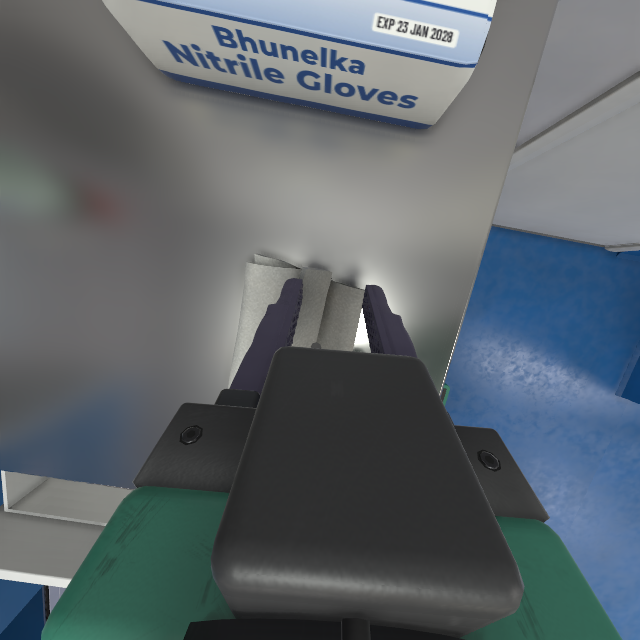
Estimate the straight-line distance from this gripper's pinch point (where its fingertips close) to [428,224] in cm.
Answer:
11.6

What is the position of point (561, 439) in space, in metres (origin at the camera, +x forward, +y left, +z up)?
(1.264, -1.230, -0.608)

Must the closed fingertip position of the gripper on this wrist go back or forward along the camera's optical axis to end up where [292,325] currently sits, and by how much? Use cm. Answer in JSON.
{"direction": "back", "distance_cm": 4.5}

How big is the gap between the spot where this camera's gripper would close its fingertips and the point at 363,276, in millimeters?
66

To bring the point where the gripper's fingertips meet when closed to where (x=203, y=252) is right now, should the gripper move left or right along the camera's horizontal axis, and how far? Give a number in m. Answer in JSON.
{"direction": "left", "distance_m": 0.111}

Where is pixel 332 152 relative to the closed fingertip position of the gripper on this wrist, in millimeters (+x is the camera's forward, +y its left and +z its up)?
(35, -1, 119)

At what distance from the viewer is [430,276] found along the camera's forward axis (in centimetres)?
22.2

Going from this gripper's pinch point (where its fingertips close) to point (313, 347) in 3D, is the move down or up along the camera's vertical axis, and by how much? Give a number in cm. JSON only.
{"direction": "down", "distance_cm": 2.4}

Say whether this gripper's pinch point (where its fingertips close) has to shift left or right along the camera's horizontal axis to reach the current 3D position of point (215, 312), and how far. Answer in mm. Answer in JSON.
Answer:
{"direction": "left", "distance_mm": 105}

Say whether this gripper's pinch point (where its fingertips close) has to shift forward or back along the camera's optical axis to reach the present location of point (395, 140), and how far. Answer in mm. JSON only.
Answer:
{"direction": "forward", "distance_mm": 34}

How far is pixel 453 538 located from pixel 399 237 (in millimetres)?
219

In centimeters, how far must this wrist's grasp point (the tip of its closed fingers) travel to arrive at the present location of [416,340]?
11.2

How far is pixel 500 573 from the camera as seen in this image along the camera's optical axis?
2.4 cm

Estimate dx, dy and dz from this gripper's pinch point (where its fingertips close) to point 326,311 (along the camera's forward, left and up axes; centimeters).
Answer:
(4.9, 0.3, -1.1)

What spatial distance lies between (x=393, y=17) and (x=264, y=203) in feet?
0.433

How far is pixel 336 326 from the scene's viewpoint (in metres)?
0.215

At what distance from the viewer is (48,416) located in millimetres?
251

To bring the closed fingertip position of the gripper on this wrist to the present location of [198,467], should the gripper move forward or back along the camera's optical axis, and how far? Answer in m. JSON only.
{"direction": "back", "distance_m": 0.117}

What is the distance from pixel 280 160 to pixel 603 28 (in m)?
0.400

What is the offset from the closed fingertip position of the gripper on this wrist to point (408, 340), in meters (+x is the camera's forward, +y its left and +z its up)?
(-0.057, -0.031, -0.027)
